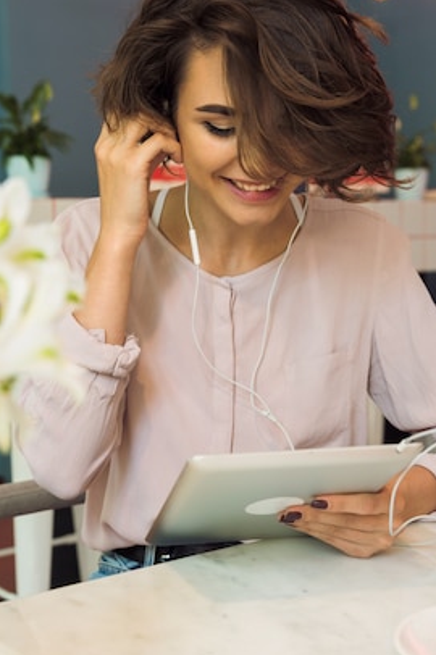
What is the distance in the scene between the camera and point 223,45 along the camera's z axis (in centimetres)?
127

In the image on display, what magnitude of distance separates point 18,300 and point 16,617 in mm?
512

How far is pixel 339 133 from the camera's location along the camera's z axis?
125 centimetres

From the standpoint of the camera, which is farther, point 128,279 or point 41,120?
point 41,120

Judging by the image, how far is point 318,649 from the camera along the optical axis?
824 mm

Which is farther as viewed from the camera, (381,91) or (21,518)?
(21,518)

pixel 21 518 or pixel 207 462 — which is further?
pixel 21 518

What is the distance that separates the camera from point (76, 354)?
1203 mm

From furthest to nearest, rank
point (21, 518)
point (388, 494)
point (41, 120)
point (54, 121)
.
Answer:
point (54, 121) → point (41, 120) → point (21, 518) → point (388, 494)

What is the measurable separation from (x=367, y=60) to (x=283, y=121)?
0.53 feet

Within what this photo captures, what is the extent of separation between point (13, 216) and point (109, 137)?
0.87m

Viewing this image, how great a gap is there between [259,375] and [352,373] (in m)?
0.15

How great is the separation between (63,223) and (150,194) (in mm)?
155

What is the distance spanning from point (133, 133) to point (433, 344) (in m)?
0.51

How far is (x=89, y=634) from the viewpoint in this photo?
2.81 ft

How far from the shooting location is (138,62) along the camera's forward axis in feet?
4.46

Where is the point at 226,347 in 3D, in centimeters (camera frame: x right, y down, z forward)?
(1, 3, 141)

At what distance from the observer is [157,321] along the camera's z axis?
1.40m

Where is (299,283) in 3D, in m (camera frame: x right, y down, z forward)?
(0.12, -0.06, 1.49)

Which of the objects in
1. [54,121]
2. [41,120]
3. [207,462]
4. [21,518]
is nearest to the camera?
[207,462]

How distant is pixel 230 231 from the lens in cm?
145

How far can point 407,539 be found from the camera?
3.68ft

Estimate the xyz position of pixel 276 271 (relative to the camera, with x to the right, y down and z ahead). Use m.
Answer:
(0.08, -0.08, 1.46)
